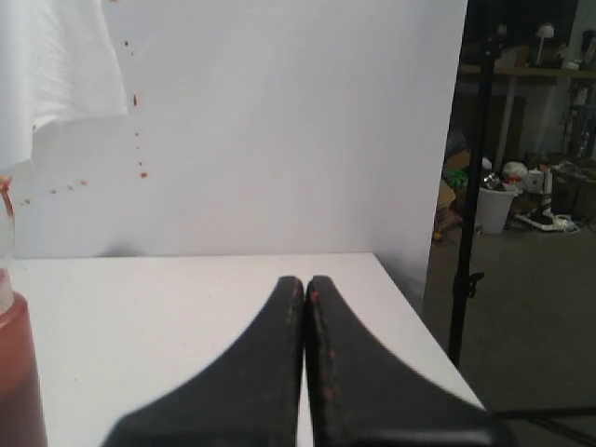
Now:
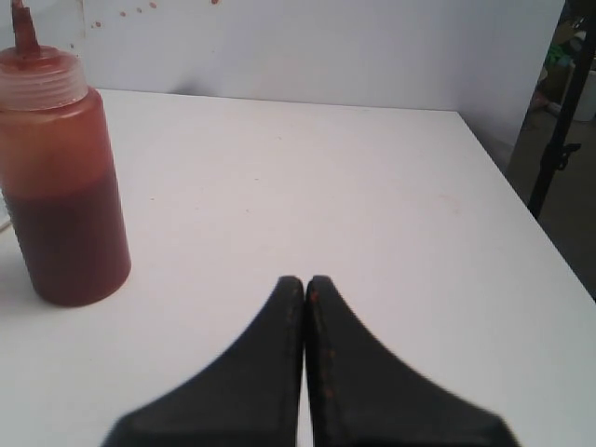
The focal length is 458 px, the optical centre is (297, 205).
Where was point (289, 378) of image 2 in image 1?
on the gripper
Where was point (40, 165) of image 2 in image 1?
out of view
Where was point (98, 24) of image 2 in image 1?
[27, 202]
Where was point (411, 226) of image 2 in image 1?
hidden
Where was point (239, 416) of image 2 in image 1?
on the gripper
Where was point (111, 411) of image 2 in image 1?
out of view
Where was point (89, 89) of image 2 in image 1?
[15, 297]
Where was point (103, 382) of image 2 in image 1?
out of view
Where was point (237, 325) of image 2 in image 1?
out of view
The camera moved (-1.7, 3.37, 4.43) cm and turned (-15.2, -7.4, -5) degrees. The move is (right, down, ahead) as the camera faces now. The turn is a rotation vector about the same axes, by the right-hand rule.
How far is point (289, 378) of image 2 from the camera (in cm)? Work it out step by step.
Same point in image 1: it moves with the camera, so can't triangulate
Estimated depth ≈ 6.9 cm
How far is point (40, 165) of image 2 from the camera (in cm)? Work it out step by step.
Same point in image 1: out of view, so can't triangulate
Estimated depth ≈ 26.9 cm
